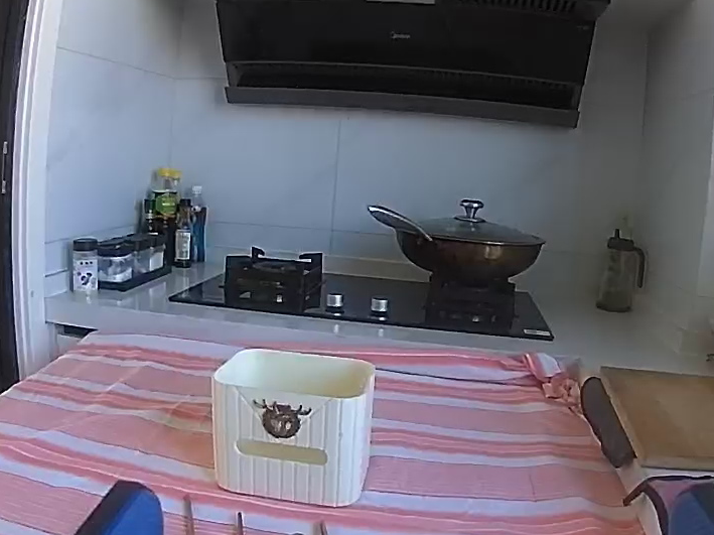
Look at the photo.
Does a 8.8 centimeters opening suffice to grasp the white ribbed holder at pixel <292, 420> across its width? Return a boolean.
false
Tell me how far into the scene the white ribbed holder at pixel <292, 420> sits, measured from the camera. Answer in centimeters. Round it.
60 centimeters
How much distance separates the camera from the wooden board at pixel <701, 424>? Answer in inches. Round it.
28 inches
